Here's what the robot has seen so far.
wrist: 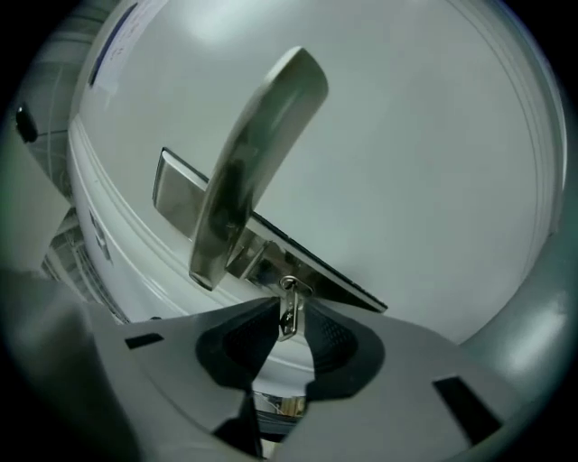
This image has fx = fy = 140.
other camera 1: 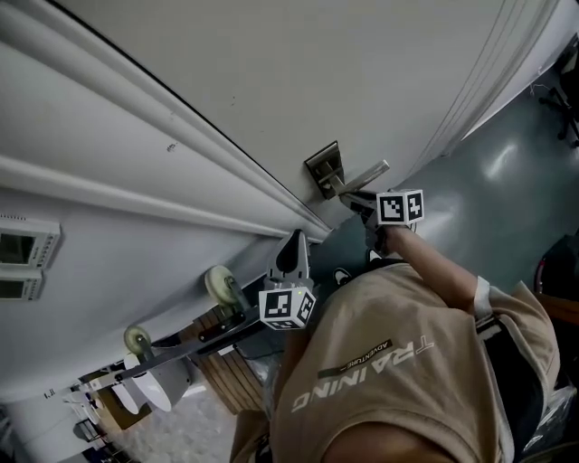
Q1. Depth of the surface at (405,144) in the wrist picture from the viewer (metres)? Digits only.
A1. 0.075

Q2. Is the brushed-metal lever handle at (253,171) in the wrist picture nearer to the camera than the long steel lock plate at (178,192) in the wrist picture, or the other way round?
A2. brushed-metal lever handle

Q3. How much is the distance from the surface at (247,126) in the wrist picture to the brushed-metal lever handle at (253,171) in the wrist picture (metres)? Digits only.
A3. 0.014

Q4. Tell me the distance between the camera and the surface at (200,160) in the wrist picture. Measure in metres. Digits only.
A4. 0.101

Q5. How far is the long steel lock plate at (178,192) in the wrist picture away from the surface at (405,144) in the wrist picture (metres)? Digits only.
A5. 0.200

